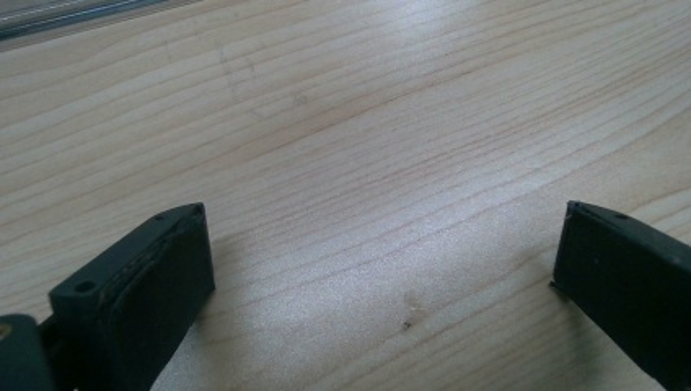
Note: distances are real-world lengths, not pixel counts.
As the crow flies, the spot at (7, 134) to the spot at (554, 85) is 0.193m.
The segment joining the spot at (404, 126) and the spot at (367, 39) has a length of 0.043m.
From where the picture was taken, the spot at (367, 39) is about 0.139m away.
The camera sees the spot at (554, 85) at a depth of 0.127m.
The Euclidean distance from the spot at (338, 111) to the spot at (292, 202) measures 0.037m.
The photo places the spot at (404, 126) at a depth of 0.120m.
